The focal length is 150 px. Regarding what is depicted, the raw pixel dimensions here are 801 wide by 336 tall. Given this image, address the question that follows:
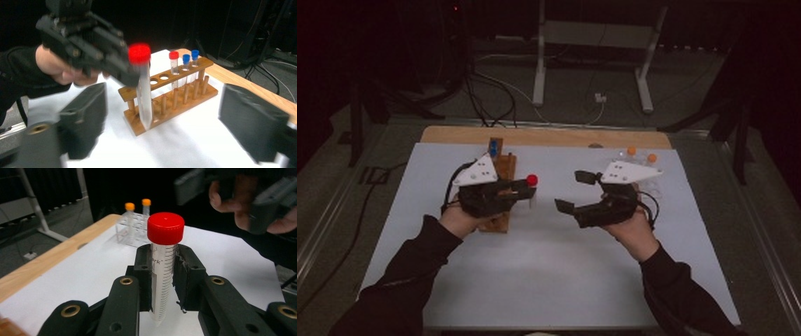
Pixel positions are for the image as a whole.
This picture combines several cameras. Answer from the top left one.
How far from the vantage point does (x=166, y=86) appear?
446 mm

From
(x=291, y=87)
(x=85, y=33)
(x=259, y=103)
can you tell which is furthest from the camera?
(x=291, y=87)

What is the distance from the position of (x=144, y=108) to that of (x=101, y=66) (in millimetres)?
68

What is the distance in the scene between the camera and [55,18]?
6.82 inches

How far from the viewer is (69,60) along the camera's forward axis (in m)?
0.16

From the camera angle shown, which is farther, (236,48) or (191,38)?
(191,38)

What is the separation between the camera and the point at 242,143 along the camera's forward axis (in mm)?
74

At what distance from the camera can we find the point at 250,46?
138.5cm

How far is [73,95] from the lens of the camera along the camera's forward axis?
0.44 metres

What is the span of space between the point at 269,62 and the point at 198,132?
1.82 metres

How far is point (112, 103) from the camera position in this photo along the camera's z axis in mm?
403

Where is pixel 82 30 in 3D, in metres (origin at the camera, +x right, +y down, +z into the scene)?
(-0.077, -0.063, 0.178)

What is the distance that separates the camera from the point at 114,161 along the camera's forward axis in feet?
0.92

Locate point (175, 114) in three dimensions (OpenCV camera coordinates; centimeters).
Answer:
(6.2, 7.0, 34.9)

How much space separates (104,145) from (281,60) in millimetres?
2051

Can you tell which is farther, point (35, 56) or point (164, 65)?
point (164, 65)

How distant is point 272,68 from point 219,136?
1699 mm
